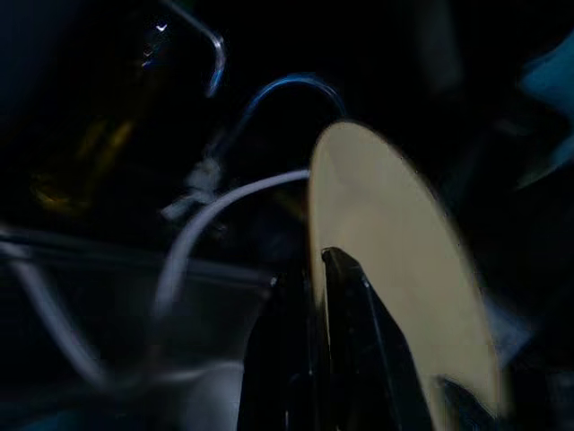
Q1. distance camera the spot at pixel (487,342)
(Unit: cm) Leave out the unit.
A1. 22.6

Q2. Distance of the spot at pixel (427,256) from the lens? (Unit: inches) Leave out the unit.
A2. 8.6

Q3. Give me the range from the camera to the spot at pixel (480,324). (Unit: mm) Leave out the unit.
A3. 228

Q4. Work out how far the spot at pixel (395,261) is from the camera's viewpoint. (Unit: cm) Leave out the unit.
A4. 19.4

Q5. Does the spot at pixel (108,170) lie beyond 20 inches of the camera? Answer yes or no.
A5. No.

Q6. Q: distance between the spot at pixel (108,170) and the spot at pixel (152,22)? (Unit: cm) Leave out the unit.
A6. 16.3

